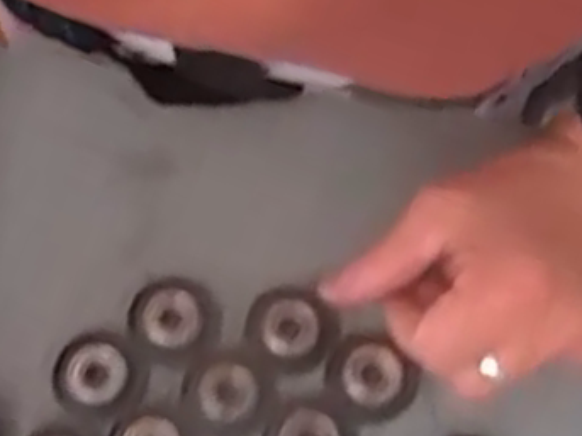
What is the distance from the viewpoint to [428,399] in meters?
0.428

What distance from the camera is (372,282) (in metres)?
0.421

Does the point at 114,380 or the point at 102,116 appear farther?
the point at 102,116

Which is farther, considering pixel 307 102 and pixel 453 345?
pixel 307 102

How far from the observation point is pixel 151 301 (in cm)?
42.6

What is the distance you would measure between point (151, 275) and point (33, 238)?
50mm

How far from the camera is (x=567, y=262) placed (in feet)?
1.270

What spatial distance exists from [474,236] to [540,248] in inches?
0.89

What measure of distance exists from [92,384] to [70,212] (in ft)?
0.240

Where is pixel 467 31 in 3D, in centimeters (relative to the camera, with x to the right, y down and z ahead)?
(4.0, -4.3, 27.1)

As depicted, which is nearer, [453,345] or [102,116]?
[453,345]

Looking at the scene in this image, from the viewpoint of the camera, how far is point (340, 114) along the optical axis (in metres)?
0.459

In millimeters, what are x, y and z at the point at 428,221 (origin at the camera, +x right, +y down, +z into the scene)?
(48, 1, 413)

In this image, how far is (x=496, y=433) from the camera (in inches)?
16.74

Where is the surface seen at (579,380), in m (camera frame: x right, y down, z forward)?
(0.104, 0.060, 0.434)

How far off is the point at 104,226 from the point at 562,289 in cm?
17.2

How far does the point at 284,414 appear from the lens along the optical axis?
1.372ft

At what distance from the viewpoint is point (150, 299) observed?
42.7 centimetres

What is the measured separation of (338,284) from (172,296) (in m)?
0.061

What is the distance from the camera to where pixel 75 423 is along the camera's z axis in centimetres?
41.4

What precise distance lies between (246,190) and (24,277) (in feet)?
0.306
